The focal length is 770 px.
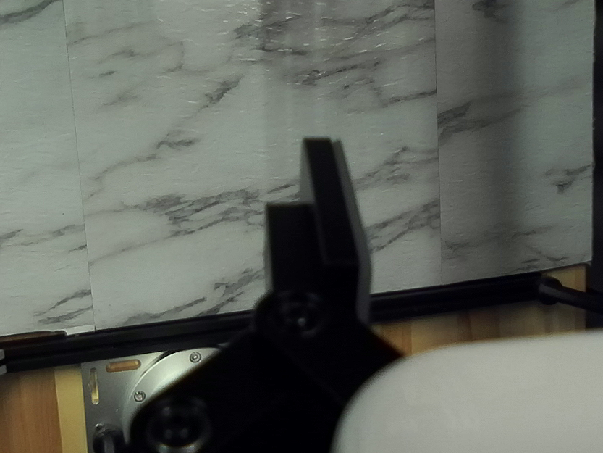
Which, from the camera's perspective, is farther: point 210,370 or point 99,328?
point 99,328

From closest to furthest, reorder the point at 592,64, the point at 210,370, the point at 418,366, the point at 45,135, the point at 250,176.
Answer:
the point at 418,366 → the point at 210,370 → the point at 45,135 → the point at 250,176 → the point at 592,64

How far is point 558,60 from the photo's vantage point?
70.8 cm

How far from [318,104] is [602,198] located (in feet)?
1.456

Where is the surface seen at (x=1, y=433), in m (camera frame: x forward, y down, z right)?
(0.616, 0.168, -0.244)

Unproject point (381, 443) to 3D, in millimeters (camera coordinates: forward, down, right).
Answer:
(72, 19, 7)

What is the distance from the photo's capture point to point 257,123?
2.074 ft

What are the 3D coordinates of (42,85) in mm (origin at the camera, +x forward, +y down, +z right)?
(573, -109, -200)

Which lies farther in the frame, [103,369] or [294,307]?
[103,369]

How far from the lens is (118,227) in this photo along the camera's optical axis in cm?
61.2

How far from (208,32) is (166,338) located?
254mm

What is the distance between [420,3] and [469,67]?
0.237 ft

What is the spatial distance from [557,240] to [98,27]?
45.8 centimetres

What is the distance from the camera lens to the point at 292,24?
625mm

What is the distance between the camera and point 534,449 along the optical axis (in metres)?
0.070

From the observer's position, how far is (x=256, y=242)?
2.134ft

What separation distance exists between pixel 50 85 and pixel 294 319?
20.63 inches

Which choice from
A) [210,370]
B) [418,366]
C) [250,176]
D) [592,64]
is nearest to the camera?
[418,366]

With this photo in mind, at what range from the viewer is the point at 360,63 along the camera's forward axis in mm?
650

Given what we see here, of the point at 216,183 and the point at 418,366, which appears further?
the point at 216,183

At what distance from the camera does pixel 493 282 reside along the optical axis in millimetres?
726

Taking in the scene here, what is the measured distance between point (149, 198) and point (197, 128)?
7.0 centimetres

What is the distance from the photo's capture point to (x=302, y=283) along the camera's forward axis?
0.113 meters
